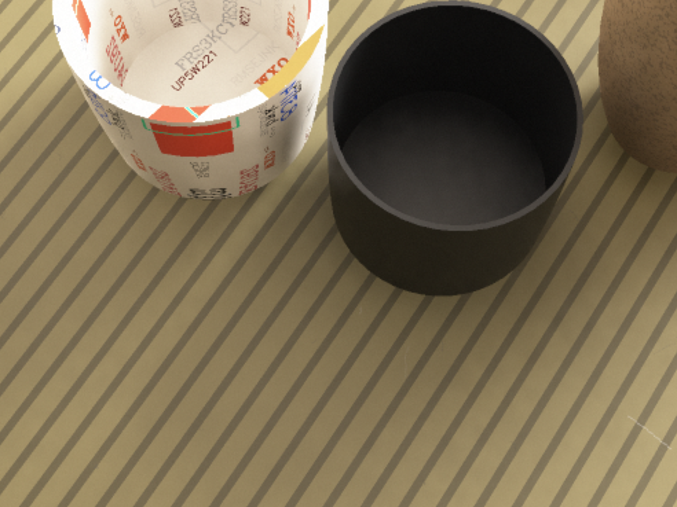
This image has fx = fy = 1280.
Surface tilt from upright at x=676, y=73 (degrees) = 2
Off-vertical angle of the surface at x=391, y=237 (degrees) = 0
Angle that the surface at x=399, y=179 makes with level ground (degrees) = 0
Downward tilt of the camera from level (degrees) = 70
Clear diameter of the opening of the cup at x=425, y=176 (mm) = 72
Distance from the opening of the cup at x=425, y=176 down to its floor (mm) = 55
